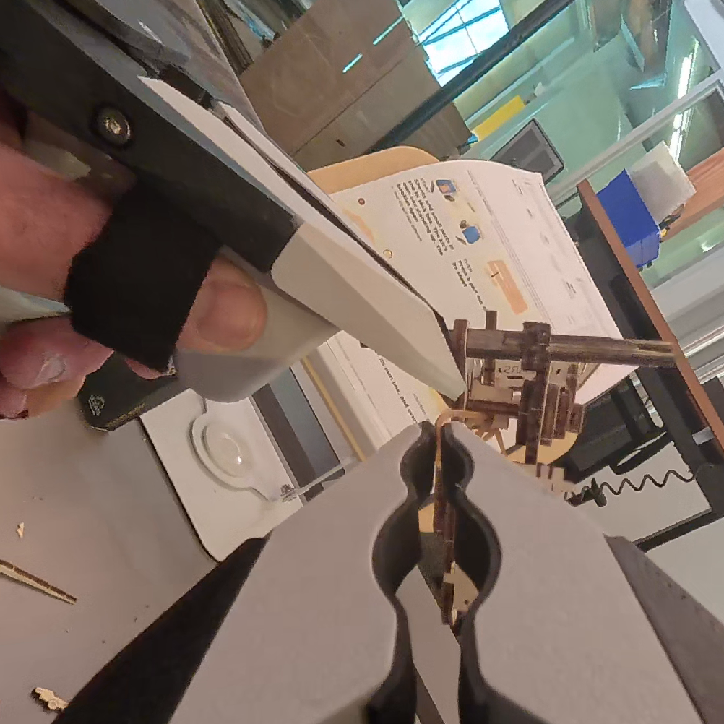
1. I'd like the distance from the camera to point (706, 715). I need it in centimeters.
Approximately 5.6 cm.
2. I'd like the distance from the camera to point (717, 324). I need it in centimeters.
Approximately 407.0 cm.
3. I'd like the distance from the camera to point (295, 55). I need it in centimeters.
Approximately 364.8 cm.
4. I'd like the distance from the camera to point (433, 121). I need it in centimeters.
Approximately 401.5 cm.
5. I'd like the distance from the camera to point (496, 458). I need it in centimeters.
Approximately 11.1 cm.
